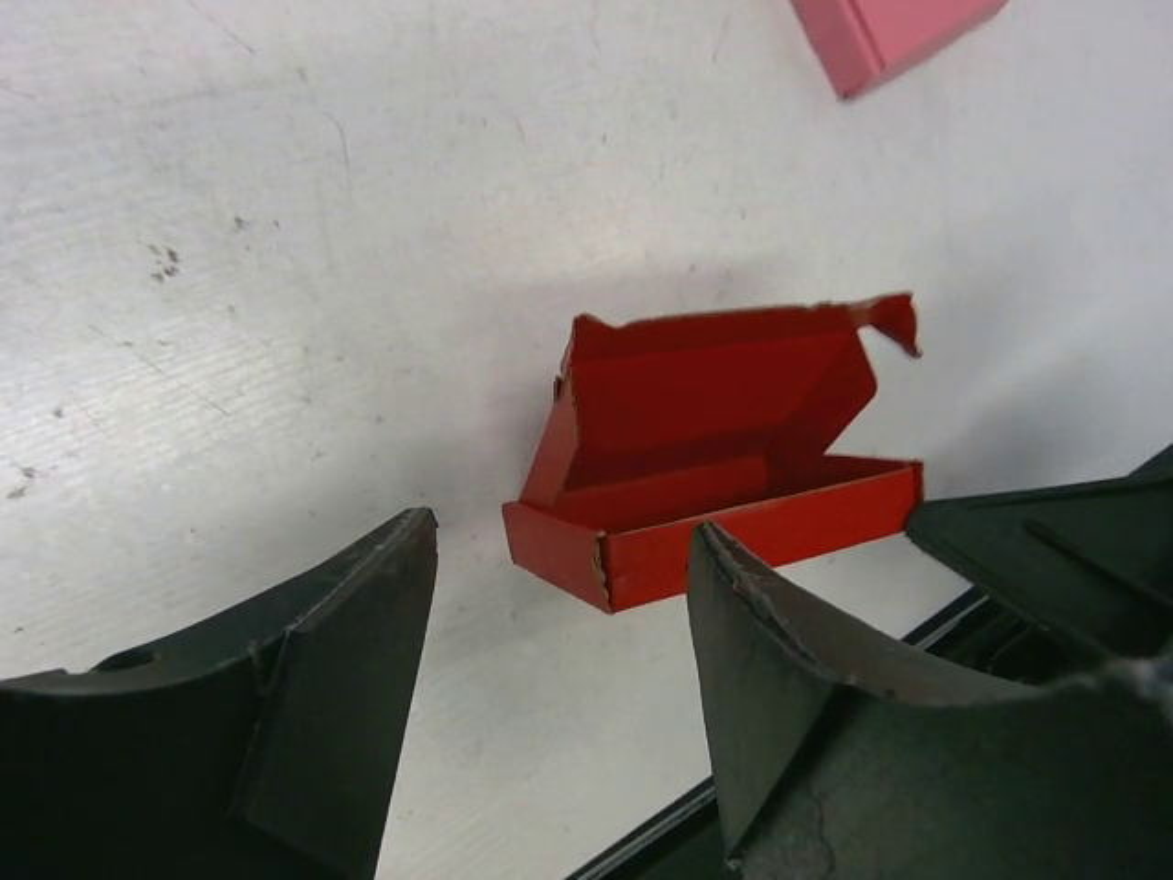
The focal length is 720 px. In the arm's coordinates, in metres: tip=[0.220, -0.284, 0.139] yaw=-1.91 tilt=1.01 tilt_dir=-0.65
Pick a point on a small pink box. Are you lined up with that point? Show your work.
Small pink box: at (869, 41)
Where the gripper would land, going straight down: (426, 511)
Offset right in the picture ≈ 0.187 m
Offset up in the picture ≈ 0.210 m
Picture right, in the arm's axes = (cos(yaw), sin(yaw)) = (cos(-1.91), sin(-1.91)) = (-0.333, -0.943)
Picture up, in the arm's axes = (-sin(yaw), cos(yaw)) = (0.943, -0.333)
Move = offset right × picture right + offset up × picture up = 0.187 × (-0.333, -0.943) + 0.210 × (0.943, -0.333) = (0.136, -0.246) m
Target = tip + move = (0.220, -0.284) + (0.136, -0.246) = (0.356, -0.530) m
Distance to move = √(0.136² + (-0.246)²) = 0.281 m
Lined up (within 0.02 m)? 0.281 ≥ 0.02, so no
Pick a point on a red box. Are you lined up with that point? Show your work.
Red box: at (690, 420)
Where the gripper would land, going straight down: (426, 511)
Offset right in the picture ≈ 0.091 m
Offset up in the picture ≈ 0.034 m
Picture right, in the arm's axes = (cos(yaw), sin(yaw)) = (cos(-1.91), sin(-1.91)) = (-0.333, -0.943)
Picture up, in the arm's axes = (-sin(yaw), cos(yaw)) = (0.943, -0.333)
Move = offset right × picture right + offset up × picture up = 0.091 × (-0.333, -0.943) + 0.034 × (0.943, -0.333) = (0.002, -0.097) m
Target = tip + move = (0.220, -0.284) + (0.002, -0.097) = (0.222, -0.381) m
Distance to move = √(0.002² + (-0.097)²) = 0.097 m
Lined up (within 0.02 m)? 0.097 ≥ 0.02, so no
